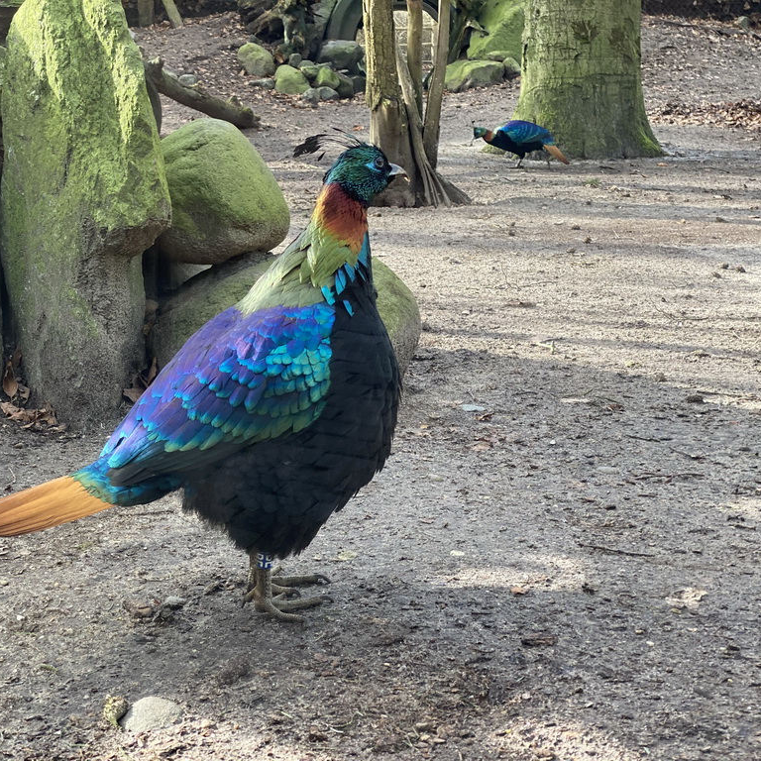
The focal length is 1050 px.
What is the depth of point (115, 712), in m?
2.625
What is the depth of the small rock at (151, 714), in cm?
259.2
